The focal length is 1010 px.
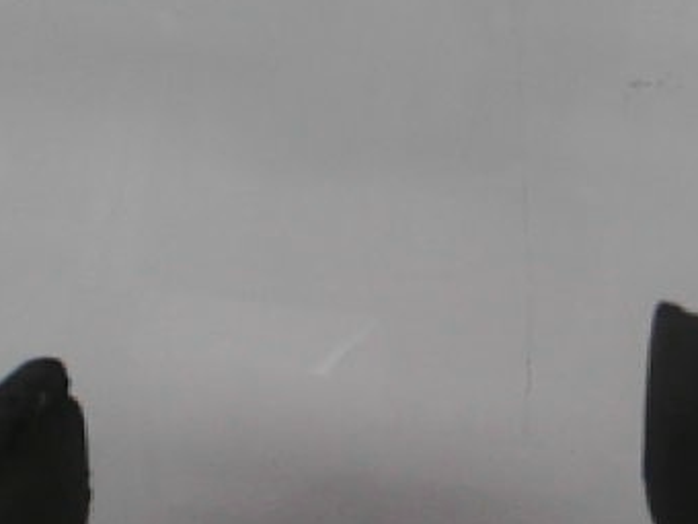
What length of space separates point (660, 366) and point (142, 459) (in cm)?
27.4

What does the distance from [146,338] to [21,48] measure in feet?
0.334

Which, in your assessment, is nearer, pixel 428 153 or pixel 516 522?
pixel 428 153

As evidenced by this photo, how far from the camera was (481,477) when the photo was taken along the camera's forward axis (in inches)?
13.53

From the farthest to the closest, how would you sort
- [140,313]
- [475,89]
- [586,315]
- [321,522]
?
[321,522] → [140,313] → [586,315] → [475,89]

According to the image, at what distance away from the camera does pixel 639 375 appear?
12.47 inches

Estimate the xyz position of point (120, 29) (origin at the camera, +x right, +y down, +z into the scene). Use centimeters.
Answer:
(-6.6, -6.7, 28.7)

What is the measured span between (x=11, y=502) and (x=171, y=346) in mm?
241

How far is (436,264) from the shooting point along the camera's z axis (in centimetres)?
30.8

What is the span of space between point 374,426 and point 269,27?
13.7cm

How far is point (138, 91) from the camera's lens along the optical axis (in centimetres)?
29.5

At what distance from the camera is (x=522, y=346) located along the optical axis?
0.318 metres

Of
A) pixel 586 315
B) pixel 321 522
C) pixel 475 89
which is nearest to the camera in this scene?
pixel 475 89

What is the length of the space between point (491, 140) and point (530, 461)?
0.112 metres

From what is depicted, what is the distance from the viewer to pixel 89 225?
319mm

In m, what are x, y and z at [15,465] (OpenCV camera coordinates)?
(-0.031, 0.019, 0.098)

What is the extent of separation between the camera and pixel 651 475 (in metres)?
0.120

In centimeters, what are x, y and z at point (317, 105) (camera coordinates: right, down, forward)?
(-0.9, -4.5, 28.9)

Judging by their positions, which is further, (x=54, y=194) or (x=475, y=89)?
(x=54, y=194)

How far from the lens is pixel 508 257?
0.304 meters

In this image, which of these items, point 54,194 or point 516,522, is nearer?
point 54,194

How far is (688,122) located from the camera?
0.276m

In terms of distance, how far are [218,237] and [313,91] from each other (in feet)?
0.190
